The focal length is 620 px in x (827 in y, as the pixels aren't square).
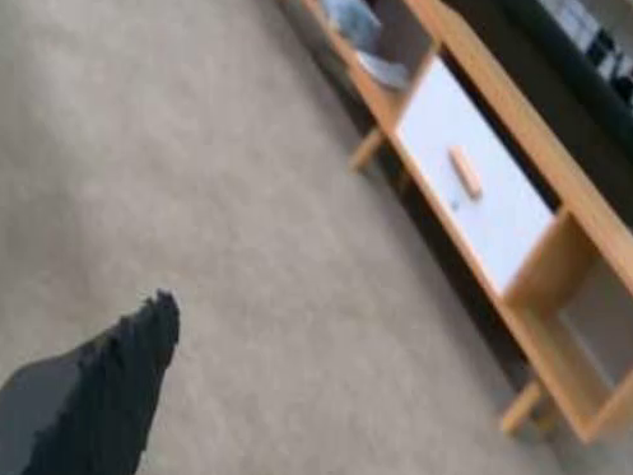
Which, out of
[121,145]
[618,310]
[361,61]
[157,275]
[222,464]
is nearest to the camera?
[222,464]

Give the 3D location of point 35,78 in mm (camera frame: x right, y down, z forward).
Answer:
(-487, -205, 1163)

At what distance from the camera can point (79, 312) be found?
885 mm

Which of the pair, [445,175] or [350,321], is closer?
[350,321]

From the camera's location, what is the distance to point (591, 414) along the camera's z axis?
126.7cm

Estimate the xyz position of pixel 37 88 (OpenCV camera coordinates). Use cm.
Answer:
(-47.8, -19.0, 115.1)

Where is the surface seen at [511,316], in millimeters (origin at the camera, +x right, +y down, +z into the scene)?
(435, 131, 1341)

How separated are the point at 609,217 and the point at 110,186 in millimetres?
1083

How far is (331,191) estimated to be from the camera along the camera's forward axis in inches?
62.65

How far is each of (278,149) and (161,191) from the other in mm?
437

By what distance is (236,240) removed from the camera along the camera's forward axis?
1208 millimetres

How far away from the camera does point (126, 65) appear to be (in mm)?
1388

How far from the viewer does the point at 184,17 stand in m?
1.714

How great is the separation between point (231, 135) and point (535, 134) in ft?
2.367

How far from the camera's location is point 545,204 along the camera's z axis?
1327 millimetres

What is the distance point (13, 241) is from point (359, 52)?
1.127 meters

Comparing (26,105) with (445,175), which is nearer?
(26,105)

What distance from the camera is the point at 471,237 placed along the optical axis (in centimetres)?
142.4

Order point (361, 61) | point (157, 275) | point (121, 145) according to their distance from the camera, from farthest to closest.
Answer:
point (361, 61) → point (121, 145) → point (157, 275)

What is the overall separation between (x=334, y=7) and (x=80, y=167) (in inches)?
37.45

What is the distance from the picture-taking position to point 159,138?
1.284 meters

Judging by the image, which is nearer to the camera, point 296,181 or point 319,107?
point 296,181

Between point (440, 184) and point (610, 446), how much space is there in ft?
2.518
